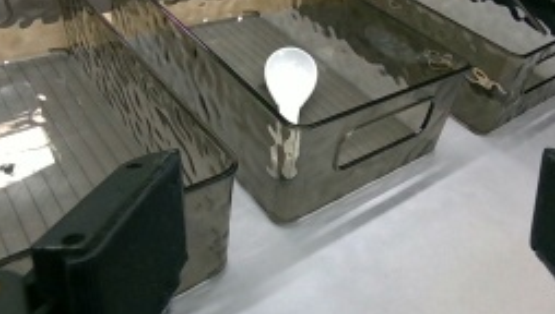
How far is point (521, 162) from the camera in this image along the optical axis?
1.162 ft

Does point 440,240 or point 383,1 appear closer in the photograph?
point 440,240

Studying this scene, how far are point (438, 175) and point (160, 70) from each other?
218 mm

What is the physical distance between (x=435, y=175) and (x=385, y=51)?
0.107 metres

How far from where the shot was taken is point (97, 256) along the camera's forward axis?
0.215 feet

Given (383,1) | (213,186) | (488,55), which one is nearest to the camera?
(213,186)

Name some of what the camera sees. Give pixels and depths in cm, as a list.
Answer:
- white ceramic spoon (289, 79): 37.6 cm

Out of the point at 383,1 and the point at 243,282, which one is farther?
the point at 383,1

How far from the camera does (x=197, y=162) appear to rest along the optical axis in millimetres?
250

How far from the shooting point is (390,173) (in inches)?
12.97

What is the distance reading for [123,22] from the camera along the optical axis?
38.9 cm

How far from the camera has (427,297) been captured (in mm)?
257

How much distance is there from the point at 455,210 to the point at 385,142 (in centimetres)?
7.5

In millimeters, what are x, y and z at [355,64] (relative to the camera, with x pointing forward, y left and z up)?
(400, -67, 80)

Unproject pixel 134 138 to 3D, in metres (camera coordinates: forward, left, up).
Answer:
(0.327, 0.095, 0.013)

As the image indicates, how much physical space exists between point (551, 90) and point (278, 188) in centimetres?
30.1

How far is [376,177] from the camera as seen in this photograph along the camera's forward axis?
0.320m

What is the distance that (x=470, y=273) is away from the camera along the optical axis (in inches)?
10.68
